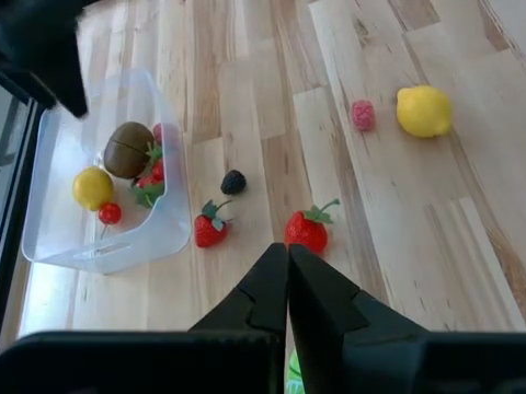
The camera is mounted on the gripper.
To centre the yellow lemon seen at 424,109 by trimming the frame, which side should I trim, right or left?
left
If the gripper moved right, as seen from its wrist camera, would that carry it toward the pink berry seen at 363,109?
yes
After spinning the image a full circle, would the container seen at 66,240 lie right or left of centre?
left
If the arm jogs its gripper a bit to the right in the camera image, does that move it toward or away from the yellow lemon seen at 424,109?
toward
